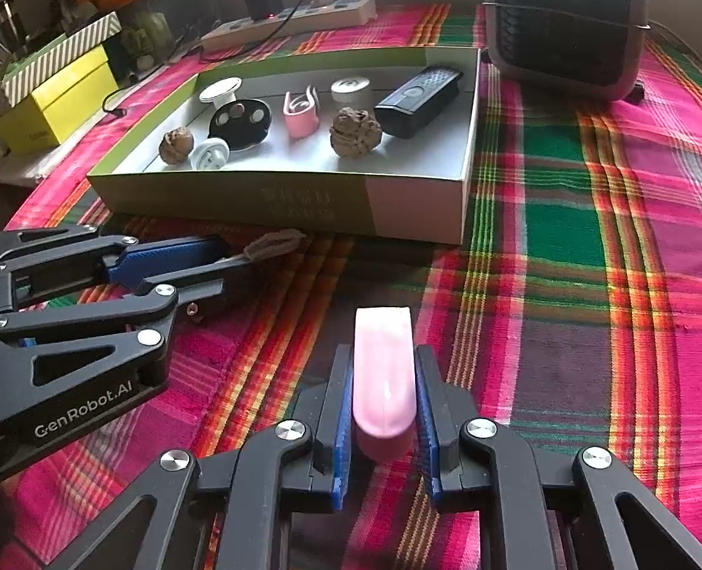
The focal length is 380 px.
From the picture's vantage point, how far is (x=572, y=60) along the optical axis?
188 mm

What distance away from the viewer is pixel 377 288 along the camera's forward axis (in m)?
0.153

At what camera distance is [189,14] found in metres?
0.510

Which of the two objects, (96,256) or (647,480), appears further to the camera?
(96,256)

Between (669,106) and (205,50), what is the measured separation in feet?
1.909

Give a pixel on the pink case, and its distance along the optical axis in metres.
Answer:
(383, 378), 0.104 metres

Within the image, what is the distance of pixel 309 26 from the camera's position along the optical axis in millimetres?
402

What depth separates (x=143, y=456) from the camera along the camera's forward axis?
0.415 ft

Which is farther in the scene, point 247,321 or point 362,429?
point 247,321

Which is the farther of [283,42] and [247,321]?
[283,42]

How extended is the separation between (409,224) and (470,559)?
12.7 centimetres

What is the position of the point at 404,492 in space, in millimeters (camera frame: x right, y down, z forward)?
(15, 65, 105)

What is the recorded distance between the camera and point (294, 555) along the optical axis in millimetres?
98

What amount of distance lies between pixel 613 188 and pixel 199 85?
32.7cm

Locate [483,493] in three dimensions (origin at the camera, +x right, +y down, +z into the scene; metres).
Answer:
(0.026, 0.043, 0.066)

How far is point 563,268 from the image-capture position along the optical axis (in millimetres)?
139

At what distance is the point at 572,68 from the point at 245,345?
258mm

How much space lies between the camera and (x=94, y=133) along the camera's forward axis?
1.214ft
